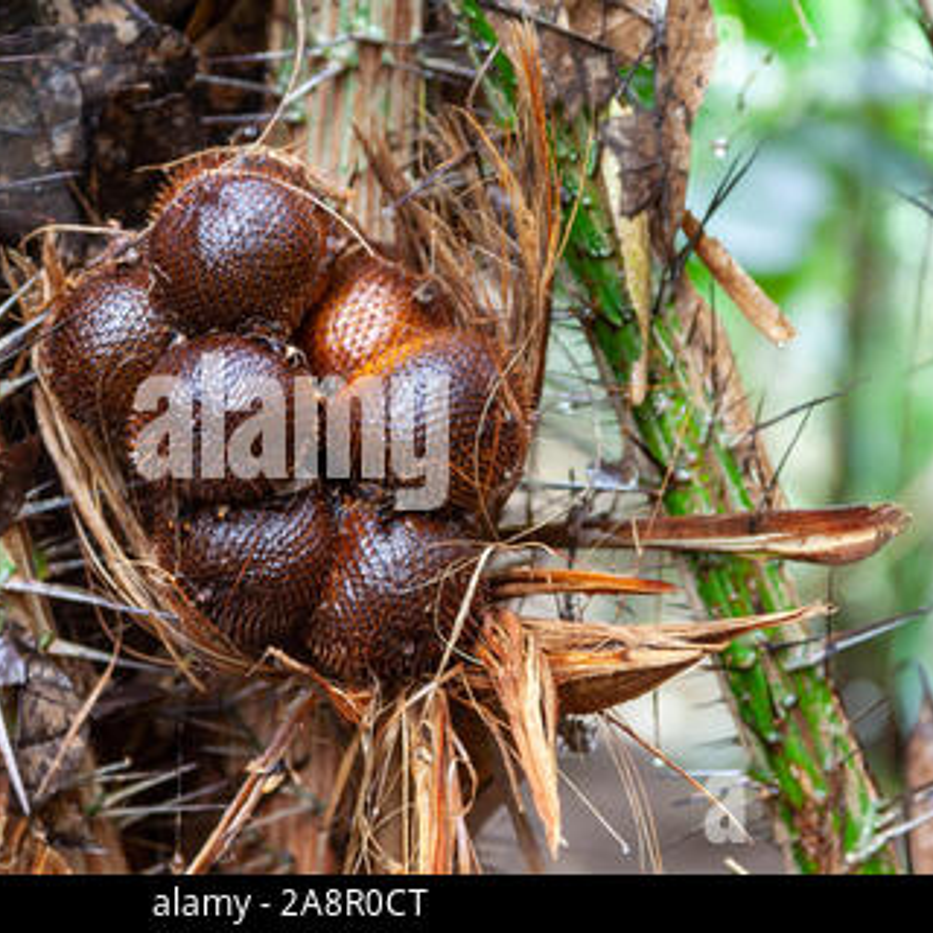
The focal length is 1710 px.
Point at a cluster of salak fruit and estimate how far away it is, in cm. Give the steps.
Position in the image: (281, 328)
Edges: (164, 193), (438, 660)
Size in the image = sqrt((438 - 164)**2 + (660 - 193)**2) = 541 px
Real size ~ 16.3 cm
Distance from the camera = focal length * real size / size in the image = 1710 * 16.3 / 541 = 51.5 cm
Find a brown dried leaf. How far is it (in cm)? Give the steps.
Position in the image: (747, 532)
Edges: (535, 537), (905, 526)
Size in the image = sqrt((905 - 535)**2 + (537 - 526)**2) = 370 px
Real size ~ 11.4 cm
Distance from the camera = focal length * real size / size in the image = 1710 * 11.4 / 370 = 52.7 cm
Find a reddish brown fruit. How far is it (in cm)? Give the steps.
Position in the image: (438, 412)
Edges: (368, 362), (508, 470)
Size in the image = sqrt((508 - 368)**2 + (470 - 362)**2) = 177 px
Real size ~ 5.2 cm
Distance from the camera = focal length * real size / size in the image = 1710 * 5.2 / 177 = 50.2 cm
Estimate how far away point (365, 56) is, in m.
0.590
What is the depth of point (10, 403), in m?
0.584
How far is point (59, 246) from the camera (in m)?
0.574
